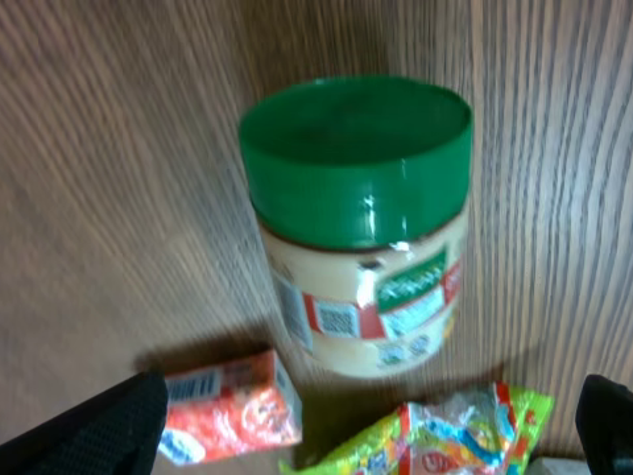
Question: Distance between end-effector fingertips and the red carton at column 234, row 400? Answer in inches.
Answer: 5.2

